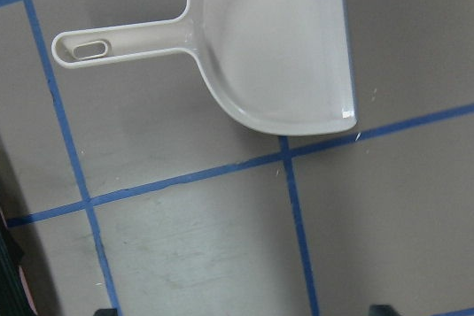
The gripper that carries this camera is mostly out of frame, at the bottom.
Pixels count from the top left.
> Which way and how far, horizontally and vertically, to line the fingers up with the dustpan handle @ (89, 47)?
Left 0.129 metres; up 0.137 metres
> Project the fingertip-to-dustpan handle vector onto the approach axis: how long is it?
Roughly 0.245 metres
